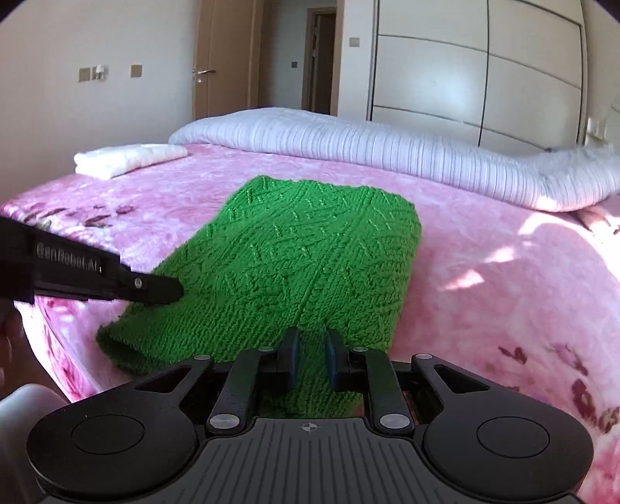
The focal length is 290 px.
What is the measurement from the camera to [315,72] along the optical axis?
6.991 ft

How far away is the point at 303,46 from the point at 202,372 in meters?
2.830

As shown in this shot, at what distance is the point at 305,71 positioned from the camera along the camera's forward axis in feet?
6.949

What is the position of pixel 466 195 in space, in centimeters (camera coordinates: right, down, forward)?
(39.4, -18.4, 62.8)

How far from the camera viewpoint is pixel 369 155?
75.8 centimetres

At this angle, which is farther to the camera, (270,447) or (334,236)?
(334,236)

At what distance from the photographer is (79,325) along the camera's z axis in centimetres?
17.7

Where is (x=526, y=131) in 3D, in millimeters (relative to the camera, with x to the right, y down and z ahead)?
(1369, -865, 1274)

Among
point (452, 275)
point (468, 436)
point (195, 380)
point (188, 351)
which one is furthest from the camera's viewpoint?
point (452, 275)

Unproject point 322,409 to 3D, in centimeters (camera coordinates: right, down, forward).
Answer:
(0.6, 6.1, 11.6)

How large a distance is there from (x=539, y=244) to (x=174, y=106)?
1.857 metres

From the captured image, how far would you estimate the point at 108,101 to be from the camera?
3.557ft

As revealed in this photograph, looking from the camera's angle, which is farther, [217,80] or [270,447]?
[217,80]

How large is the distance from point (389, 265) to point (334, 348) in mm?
121

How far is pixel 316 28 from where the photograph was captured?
1.983m

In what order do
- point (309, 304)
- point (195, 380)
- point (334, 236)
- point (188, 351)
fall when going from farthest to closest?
1. point (334, 236)
2. point (309, 304)
3. point (188, 351)
4. point (195, 380)

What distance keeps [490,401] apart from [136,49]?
6.249 ft

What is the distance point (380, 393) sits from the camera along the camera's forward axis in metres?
0.068

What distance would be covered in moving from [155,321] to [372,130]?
806 millimetres

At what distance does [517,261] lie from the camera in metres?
0.345

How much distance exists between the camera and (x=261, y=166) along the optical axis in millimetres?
717

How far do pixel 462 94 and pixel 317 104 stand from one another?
1.282 m
